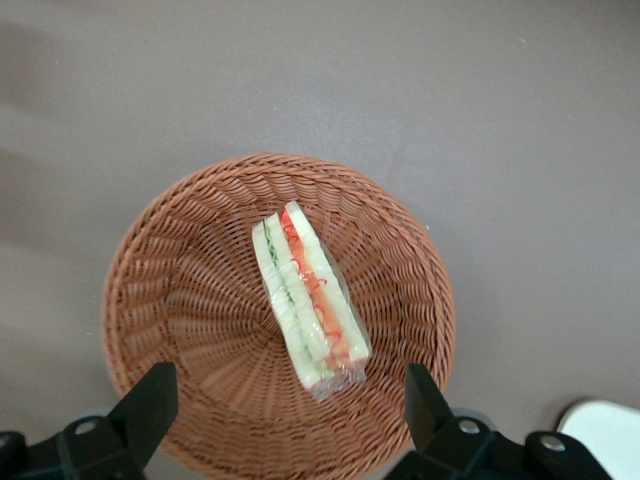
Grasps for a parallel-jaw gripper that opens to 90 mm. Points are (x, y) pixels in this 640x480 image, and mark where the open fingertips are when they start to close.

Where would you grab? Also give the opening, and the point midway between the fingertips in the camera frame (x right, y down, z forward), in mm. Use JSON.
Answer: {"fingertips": [[260, 328], [387, 325]], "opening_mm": 86, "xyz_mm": [1, 56, 264]}

